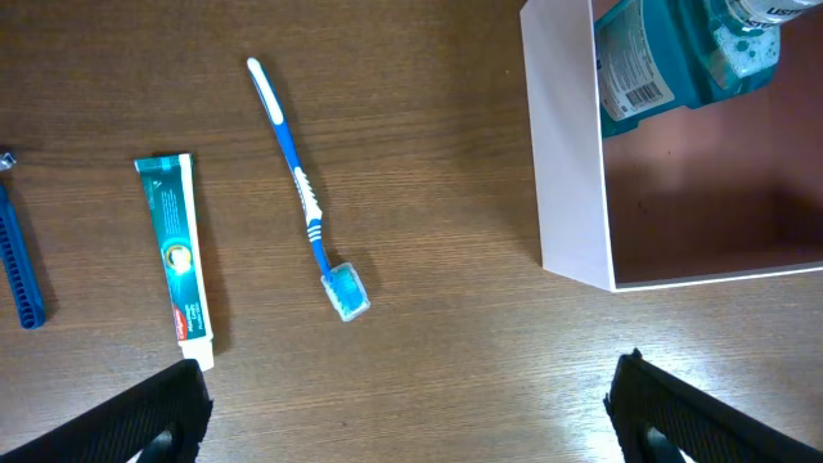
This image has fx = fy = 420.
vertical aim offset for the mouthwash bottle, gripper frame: 64 mm up
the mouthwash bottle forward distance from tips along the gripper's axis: 138 mm
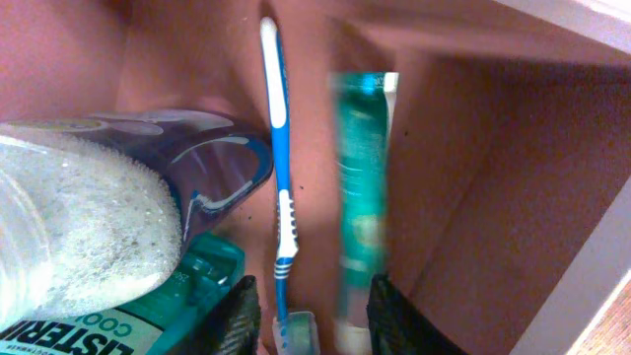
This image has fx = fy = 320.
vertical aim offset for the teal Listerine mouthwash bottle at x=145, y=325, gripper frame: 26 mm down
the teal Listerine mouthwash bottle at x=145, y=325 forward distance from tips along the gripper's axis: 9 mm
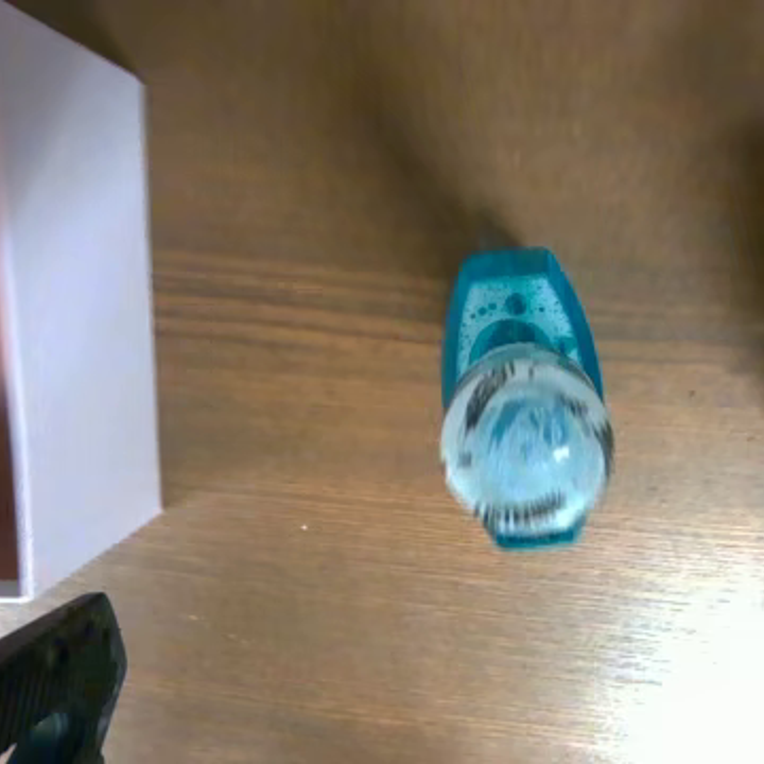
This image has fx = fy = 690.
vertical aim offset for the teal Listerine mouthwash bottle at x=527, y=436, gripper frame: 13 mm up
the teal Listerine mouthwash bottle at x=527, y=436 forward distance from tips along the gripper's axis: 33 mm
